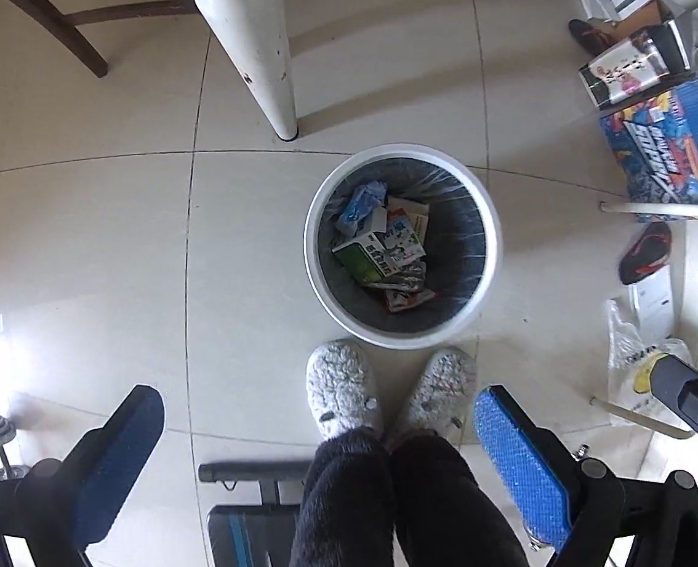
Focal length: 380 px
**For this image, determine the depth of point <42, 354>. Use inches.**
Around 26.6 in

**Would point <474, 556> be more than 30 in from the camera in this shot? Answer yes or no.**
No

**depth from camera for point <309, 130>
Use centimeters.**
Around 67.7 cm

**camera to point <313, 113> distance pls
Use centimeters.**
Around 67.4 cm

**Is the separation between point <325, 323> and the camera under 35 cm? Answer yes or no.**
No

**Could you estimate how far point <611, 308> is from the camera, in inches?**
Around 29.4 in

